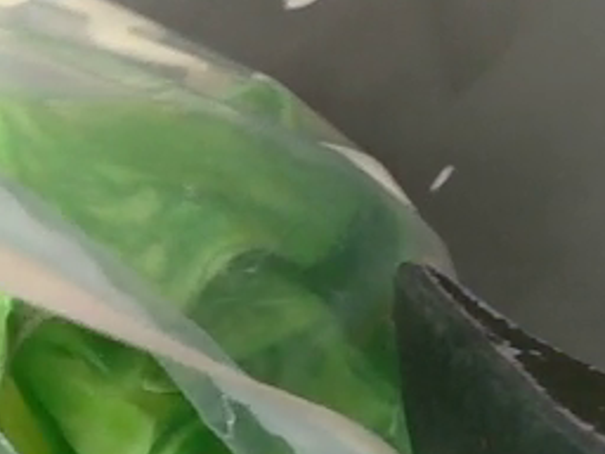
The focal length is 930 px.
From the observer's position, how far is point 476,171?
246mm

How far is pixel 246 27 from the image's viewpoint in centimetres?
28.0

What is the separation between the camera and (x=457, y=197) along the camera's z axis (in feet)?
0.816

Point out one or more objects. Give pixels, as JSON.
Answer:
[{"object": "lettuce", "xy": [166, 386]}]

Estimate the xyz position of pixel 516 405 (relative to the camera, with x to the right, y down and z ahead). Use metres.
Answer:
(0.021, 0.018, 0.097)

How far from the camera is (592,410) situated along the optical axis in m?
0.092

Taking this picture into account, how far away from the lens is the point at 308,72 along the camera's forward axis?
0.269 meters

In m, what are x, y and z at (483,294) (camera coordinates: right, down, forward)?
(0.046, 0.017, 0.246)

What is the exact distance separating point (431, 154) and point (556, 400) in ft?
0.530

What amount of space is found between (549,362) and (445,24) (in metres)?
0.159

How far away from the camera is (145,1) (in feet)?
0.985

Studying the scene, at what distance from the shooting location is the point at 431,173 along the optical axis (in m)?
0.252

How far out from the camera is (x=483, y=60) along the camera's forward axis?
24.4 cm
